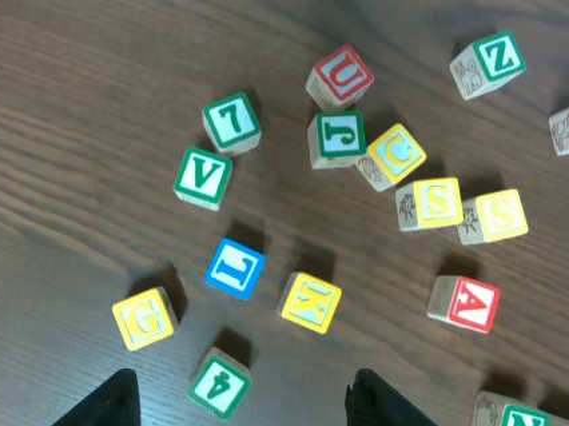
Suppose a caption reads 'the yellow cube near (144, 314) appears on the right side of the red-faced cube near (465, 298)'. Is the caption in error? yes
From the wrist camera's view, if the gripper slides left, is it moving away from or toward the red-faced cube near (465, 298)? away from
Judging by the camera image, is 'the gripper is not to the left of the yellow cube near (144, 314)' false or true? true
